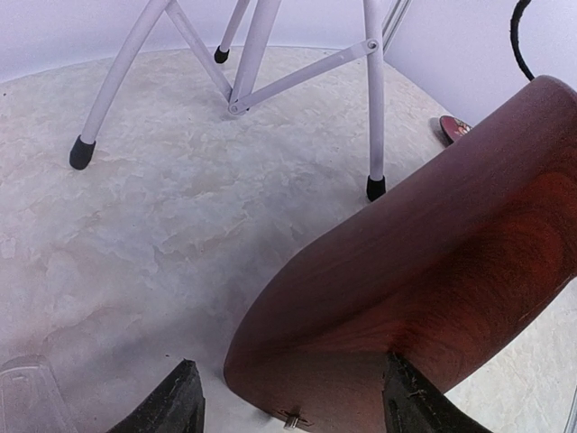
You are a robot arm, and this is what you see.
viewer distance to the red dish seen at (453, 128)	0.522 metres
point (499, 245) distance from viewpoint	0.069 metres
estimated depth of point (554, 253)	0.063 metres
